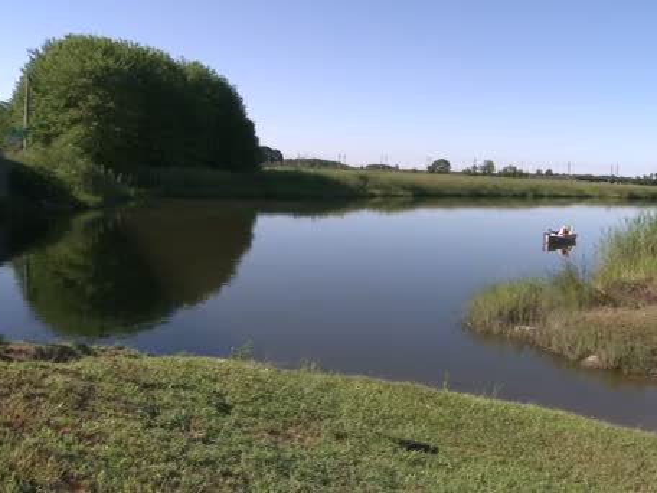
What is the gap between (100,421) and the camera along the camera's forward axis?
5077 millimetres

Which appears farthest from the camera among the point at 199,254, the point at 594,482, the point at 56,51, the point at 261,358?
the point at 56,51

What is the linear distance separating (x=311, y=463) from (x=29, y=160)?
4384cm

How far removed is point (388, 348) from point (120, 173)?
161ft

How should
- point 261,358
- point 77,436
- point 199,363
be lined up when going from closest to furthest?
point 77,436, point 199,363, point 261,358

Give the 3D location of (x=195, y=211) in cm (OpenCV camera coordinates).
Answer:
(-875, -232, 5017)

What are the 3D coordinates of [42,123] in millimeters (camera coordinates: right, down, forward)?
(-21796, -9406, 58787)

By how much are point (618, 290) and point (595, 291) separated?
4.08ft

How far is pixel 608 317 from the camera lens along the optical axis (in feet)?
52.6

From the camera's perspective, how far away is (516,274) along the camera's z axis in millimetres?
21737

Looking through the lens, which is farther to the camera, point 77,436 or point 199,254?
point 199,254

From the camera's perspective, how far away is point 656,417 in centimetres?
1076

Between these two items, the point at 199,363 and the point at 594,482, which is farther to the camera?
the point at 199,363

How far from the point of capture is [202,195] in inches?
2623

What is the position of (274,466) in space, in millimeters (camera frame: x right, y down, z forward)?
(-351, 1433, 4940)

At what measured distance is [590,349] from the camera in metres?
13.9

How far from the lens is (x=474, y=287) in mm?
22050

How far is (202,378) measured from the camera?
700cm

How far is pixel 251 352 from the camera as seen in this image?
1339 centimetres

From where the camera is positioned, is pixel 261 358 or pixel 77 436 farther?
pixel 261 358

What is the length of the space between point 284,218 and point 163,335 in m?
34.3

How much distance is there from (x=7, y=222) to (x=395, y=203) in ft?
141

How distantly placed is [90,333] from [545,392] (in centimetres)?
831
